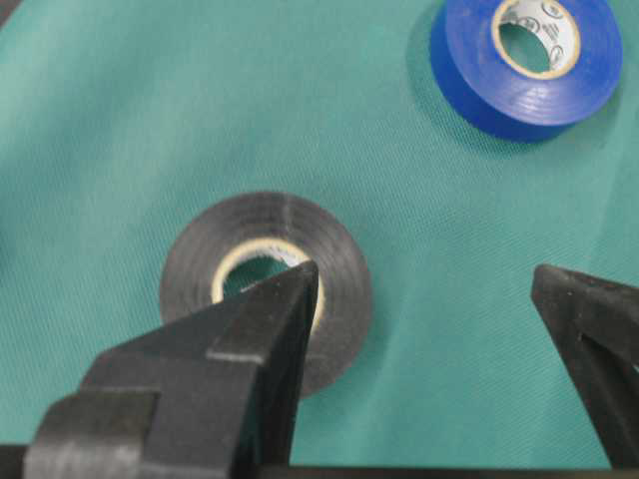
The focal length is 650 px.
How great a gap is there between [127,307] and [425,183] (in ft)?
0.388

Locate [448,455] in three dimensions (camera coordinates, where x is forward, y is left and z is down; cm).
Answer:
(23.0, -4.7, 7.3)

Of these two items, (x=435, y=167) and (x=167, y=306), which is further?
(x=435, y=167)

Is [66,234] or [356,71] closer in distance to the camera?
[66,234]

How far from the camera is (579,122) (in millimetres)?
243

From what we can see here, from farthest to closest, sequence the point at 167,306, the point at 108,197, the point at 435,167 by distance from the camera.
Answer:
the point at 435,167, the point at 108,197, the point at 167,306

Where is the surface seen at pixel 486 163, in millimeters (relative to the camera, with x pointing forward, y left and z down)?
(254, -67, -34)

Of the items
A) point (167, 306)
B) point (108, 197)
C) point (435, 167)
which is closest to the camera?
point (167, 306)

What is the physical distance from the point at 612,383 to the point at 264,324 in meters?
0.075

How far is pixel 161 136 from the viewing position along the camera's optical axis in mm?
231

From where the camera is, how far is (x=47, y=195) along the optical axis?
0.720ft

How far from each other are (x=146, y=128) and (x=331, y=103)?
0.069m

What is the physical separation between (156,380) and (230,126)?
168 mm

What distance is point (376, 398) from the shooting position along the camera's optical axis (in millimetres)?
229

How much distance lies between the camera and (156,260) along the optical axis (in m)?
0.223

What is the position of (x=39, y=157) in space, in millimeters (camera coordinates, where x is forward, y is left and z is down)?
(221, 94, -31)

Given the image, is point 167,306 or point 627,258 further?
point 627,258

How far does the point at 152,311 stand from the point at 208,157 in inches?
2.29

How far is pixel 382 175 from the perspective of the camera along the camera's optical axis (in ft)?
0.804

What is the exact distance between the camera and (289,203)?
0.212m

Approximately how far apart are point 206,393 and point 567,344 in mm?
96

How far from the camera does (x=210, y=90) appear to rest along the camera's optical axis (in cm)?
23.7

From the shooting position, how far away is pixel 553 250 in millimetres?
253
